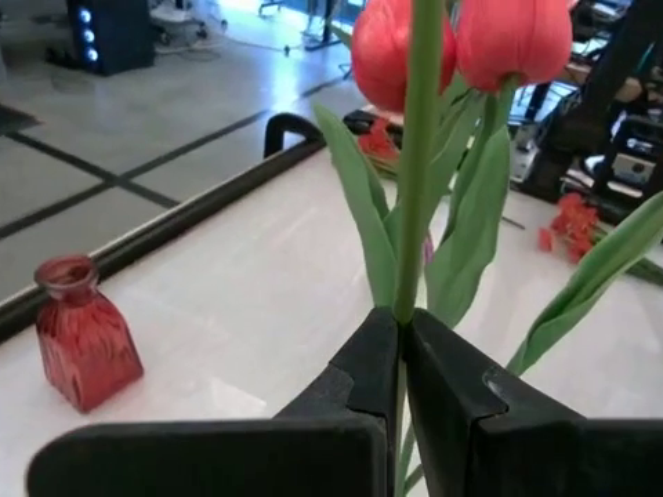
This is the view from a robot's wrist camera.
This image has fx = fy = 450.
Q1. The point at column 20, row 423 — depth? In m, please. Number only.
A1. 0.32

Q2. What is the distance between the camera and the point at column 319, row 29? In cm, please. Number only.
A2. 455

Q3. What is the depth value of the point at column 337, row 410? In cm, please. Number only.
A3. 6

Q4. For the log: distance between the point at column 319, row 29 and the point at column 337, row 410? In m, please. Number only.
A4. 5.01

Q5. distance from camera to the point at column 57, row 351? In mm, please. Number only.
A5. 317

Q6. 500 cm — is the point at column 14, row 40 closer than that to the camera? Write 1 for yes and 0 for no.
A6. 1

